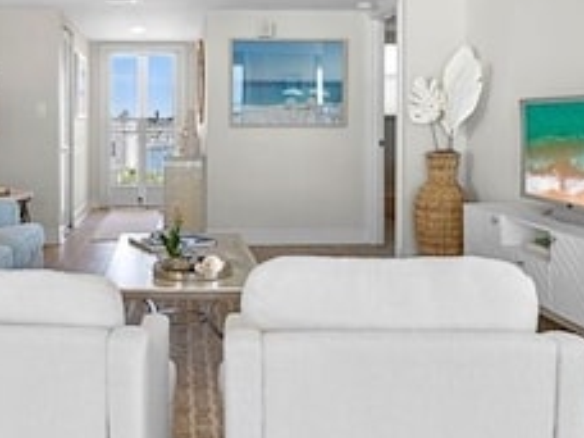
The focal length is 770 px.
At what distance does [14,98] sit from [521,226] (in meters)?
4.71

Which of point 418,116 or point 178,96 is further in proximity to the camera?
point 178,96

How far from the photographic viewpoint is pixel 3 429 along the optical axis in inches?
64.3

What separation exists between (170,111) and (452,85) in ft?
17.5

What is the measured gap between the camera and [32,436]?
1.64m

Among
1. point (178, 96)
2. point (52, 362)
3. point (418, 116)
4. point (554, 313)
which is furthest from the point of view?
point (178, 96)

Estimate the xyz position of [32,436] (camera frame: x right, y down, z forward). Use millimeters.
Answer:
(-554, 455, 1641)

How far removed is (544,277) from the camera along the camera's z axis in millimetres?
4160

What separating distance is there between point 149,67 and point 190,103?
78 cm

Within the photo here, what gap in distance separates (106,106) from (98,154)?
67 cm

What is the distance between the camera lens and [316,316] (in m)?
1.73

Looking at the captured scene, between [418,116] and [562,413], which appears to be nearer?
[562,413]

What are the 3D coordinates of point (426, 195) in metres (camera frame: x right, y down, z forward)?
(0.94, -0.19, 5.75)

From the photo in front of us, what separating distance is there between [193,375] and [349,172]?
415cm

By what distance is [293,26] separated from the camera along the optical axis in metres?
7.27

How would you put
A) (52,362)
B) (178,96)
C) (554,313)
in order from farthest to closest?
(178,96)
(554,313)
(52,362)

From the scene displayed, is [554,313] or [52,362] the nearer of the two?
[52,362]

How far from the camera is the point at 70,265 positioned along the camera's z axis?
6.20 m

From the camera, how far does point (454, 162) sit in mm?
5749

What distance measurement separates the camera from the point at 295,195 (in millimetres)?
7469

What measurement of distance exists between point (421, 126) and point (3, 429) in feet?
15.9

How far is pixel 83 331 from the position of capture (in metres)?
1.64

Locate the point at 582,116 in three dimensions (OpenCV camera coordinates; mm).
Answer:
(1451, -543, 4105)
